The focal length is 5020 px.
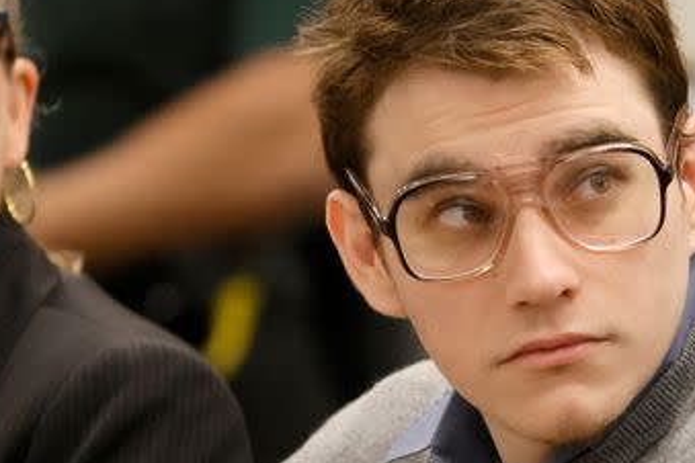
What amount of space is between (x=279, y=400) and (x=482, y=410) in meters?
2.67

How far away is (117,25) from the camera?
708 centimetres

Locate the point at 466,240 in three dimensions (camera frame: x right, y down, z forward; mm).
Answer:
(88, 7, 3709)

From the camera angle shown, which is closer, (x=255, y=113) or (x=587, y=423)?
(x=587, y=423)

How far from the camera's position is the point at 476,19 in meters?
3.70

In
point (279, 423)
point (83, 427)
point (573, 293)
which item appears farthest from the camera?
point (279, 423)

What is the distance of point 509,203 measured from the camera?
12.0 feet

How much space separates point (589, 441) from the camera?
3.74 metres

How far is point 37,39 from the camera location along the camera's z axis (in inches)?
281

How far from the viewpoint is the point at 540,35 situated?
3695 millimetres

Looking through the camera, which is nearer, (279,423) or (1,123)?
(1,123)

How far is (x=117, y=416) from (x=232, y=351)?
211 cm

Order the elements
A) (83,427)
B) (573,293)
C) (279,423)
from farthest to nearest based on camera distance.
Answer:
(279,423), (83,427), (573,293)

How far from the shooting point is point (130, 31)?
7080 millimetres

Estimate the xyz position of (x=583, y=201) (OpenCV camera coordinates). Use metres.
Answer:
(0.17, -0.02, 3.65)

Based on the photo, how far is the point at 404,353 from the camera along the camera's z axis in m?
6.63

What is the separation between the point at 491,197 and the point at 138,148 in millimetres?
3439

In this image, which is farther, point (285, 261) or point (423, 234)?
point (285, 261)

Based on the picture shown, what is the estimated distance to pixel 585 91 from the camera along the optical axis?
370 centimetres

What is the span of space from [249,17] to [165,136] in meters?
0.20

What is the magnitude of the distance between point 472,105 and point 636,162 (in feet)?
0.42

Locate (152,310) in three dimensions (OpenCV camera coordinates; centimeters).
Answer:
(-27, 11, 709)

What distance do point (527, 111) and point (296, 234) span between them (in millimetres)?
3338
